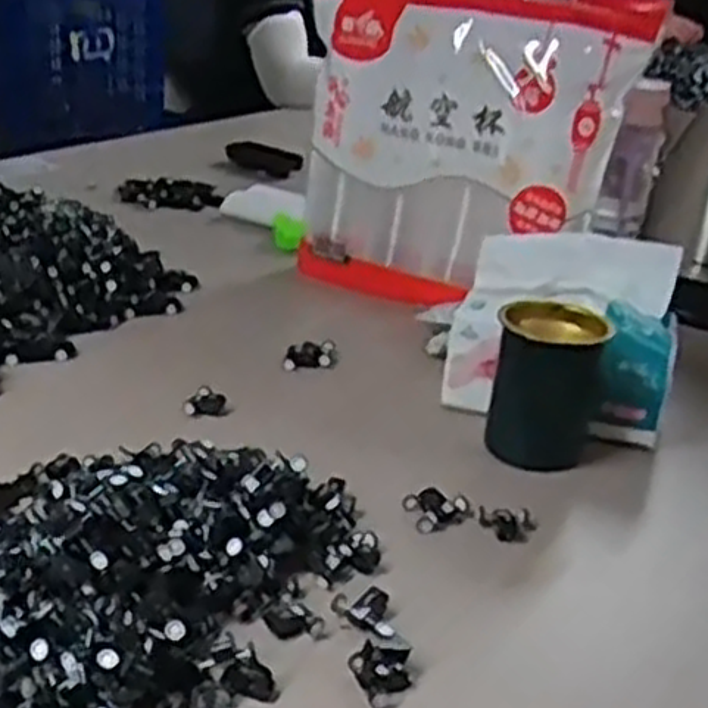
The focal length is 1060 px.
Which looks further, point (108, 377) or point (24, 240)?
point (24, 240)

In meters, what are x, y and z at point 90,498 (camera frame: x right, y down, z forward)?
(-0.141, 0.077, 0.557)

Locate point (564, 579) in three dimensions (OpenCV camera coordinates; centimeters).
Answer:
(12.6, 13.5, 63.8)

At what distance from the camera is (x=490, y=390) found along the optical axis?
30.79 inches

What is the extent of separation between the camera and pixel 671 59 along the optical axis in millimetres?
2099

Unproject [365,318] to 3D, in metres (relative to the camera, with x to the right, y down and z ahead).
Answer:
(0.010, -0.031, 0.950)

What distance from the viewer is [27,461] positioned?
679 millimetres

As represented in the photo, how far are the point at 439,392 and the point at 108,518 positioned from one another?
34.9 cm

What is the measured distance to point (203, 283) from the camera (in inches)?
40.53

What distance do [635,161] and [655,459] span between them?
0.54m

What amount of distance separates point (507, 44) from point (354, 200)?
8.29 inches

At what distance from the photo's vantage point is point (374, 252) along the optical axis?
1044mm

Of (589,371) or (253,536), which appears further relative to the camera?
(589,371)

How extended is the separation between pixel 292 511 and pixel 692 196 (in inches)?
25.45

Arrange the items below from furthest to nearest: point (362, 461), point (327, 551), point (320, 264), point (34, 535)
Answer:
point (320, 264)
point (362, 461)
point (327, 551)
point (34, 535)

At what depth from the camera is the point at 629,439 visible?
0.77 m

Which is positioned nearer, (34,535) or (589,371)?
(34,535)

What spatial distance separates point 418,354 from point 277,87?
1116mm

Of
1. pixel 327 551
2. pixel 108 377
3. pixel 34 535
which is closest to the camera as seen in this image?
pixel 34 535

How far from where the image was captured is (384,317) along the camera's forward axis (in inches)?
37.35

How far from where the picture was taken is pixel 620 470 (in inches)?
29.63

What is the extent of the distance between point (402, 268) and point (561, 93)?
221mm

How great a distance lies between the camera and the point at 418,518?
0.66 metres
